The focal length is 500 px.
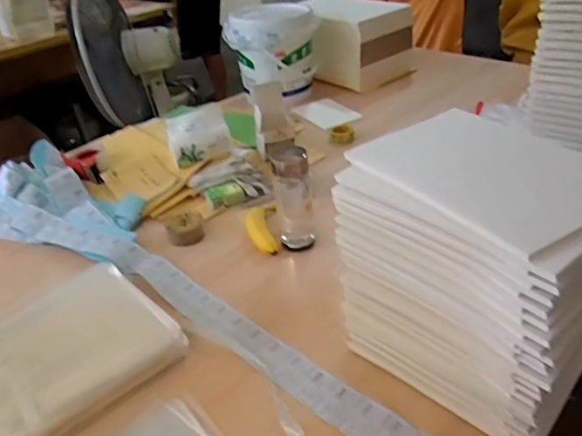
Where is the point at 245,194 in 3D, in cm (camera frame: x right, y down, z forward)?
(-9.7, -5.2, 106.8)

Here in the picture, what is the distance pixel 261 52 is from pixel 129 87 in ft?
1.708

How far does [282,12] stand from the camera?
1428 millimetres

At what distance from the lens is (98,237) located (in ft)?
3.223

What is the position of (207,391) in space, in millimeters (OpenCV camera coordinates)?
(-113, 234, 670)

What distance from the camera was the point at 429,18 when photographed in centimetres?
249.4

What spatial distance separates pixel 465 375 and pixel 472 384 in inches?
0.48

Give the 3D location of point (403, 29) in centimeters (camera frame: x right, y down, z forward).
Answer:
(36.6, -61.3, 160.6)

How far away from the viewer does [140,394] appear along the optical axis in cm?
67.3

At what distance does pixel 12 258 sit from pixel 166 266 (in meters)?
0.349

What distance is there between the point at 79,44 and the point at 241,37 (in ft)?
1.415

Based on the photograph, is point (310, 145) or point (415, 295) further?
point (310, 145)

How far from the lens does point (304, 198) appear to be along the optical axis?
0.867m

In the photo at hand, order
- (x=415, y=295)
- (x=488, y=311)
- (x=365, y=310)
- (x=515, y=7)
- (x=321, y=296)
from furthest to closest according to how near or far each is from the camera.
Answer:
(x=515, y=7) → (x=321, y=296) → (x=365, y=310) → (x=415, y=295) → (x=488, y=311)

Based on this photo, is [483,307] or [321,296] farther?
[321,296]

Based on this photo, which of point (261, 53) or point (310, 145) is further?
point (261, 53)

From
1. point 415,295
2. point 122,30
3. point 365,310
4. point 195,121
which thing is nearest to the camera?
point 415,295

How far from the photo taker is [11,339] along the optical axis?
0.734m

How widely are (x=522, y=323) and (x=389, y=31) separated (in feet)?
4.550

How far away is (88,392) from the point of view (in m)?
0.661

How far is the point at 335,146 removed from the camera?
1.254 meters

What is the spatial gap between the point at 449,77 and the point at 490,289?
1.293m

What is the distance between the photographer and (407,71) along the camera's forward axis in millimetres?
1627
